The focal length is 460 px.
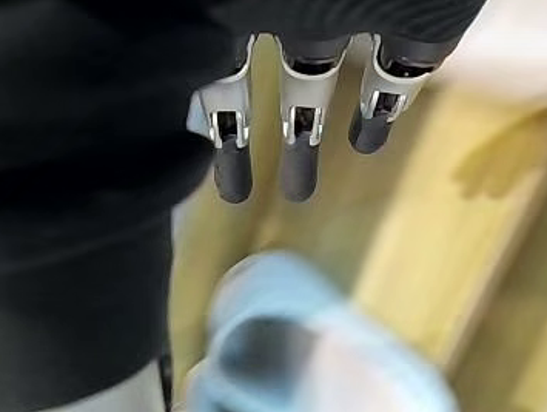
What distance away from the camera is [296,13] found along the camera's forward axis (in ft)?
0.23

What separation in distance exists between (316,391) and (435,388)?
77 mm

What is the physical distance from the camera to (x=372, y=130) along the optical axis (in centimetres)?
14.3

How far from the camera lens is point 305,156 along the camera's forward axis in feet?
0.51

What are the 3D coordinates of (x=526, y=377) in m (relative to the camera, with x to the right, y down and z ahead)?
(0.201, 0.136, 0.370)

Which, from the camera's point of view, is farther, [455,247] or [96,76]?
[455,247]

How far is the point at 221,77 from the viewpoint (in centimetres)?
6.7

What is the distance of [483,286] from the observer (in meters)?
0.25

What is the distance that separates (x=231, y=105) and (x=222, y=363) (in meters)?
0.25

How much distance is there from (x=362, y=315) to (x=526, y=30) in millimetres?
180

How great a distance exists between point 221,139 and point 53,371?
0.308 ft

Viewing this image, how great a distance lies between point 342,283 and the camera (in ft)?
1.05

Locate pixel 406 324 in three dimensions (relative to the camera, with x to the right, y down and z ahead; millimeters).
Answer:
(78, 70, 273)

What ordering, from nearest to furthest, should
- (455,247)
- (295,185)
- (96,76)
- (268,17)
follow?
(96,76)
(268,17)
(295,185)
(455,247)

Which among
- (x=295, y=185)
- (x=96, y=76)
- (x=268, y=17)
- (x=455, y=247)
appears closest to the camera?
(x=96, y=76)

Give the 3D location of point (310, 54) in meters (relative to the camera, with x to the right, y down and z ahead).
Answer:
(0.008, -0.034, 0.104)

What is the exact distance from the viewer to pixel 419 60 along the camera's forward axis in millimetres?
100

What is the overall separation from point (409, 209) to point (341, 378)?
0.11m

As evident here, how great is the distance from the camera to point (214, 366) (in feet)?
1.11

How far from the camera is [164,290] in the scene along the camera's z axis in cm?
6.4

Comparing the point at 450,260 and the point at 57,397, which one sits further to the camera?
the point at 450,260

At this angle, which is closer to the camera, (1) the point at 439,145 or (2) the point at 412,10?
(2) the point at 412,10

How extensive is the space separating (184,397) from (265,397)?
0.10m
